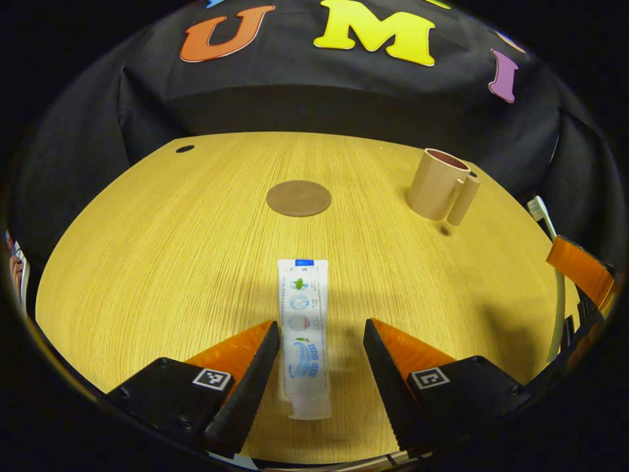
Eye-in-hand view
Question: What depth does the camera see the surface at <164, 151> at? Use m. Leave out the unit.
Answer: 0.476

Question: depth from camera for the desk at <169, 262>
Use m. Leave out the unit.
Answer: 0.196

Question: Looking at this photo, what's the depth of the coaster at <299, 198>? Use m. Leave out the unit.
Answer: 0.298

